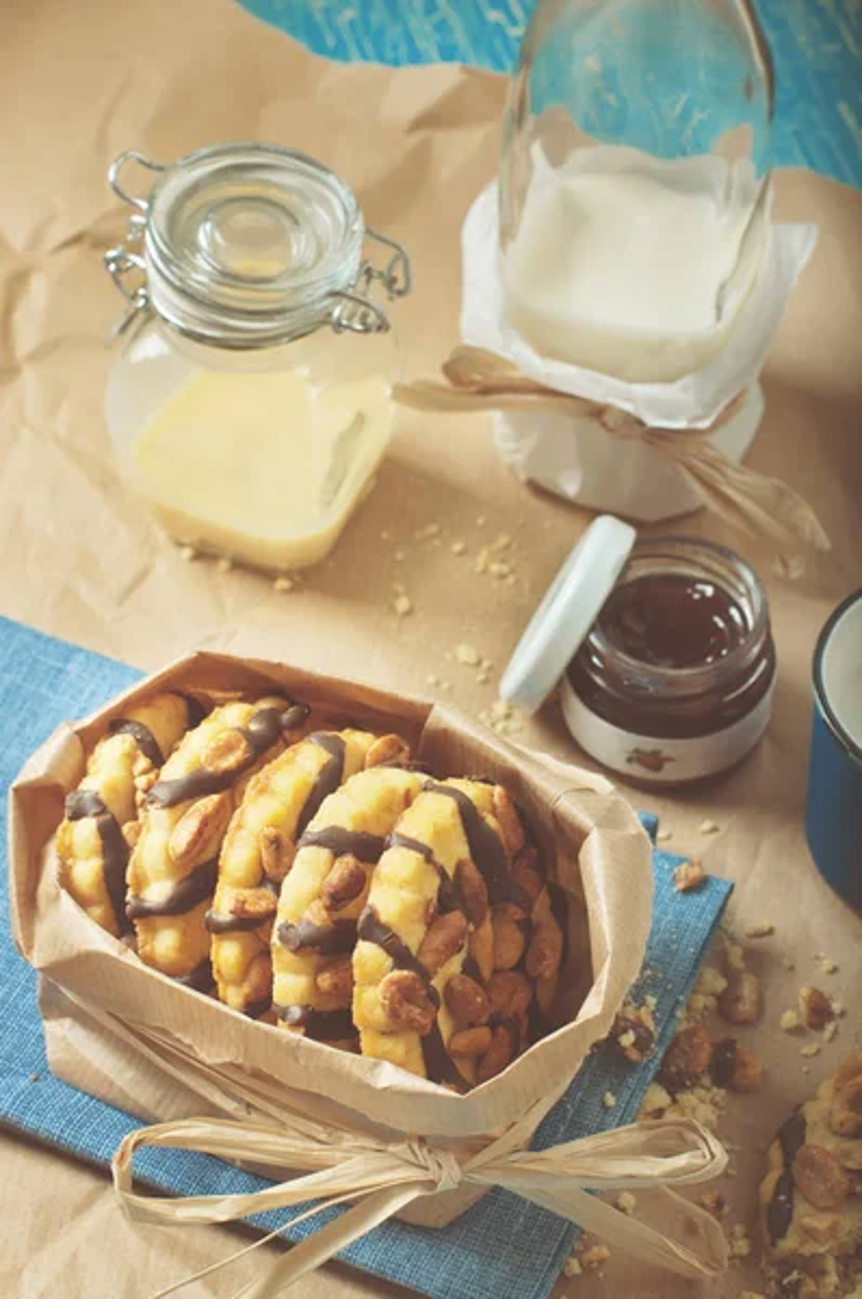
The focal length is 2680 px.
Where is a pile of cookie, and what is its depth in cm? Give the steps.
Location: (317, 880)
Endpoints: (87, 776), (555, 988)
Apparent size = √((555 - 87)² + (988 - 776)²) = 514 px
Physical size ≈ 11.5 cm
Distance from the camera = focal length · physical size / apparent size = 2680 · 11.5 / 514 = 60.0 cm
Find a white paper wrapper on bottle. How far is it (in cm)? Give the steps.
Location: (652, 403)
Endpoints: (471, 343), (756, 382)
Apparent size = √((756 - 471)² + (382 - 343)²) = 288 px
Physical size ≈ 8.4 cm
Distance from the camera = focal length · physical size / apparent size = 2680 · 8.4 / 288 = 78.2 cm
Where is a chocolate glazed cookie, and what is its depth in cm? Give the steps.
Location: (451, 938)
Endpoints: (434, 1081), (468, 780)
Apparent size = √((468 - 434)² + (1081 - 780)²) = 303 px
Physical size ≈ 6.7 cm
Distance from the camera = focal length · physical size / apparent size = 2680 · 6.7 / 303 = 59.3 cm
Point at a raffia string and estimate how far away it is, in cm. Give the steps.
Location: (681, 447)
Endpoints: (399, 386), (828, 538)
Apparent size = √((828 - 399)² + (538 - 386)²) = 455 px
Physical size ≈ 12.9 cm
Distance from the camera = focal length · physical size / apparent size = 2680 · 12.9 / 455 = 76.0 cm
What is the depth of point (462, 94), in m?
0.90
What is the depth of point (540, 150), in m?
0.79
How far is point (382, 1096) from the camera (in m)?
0.57
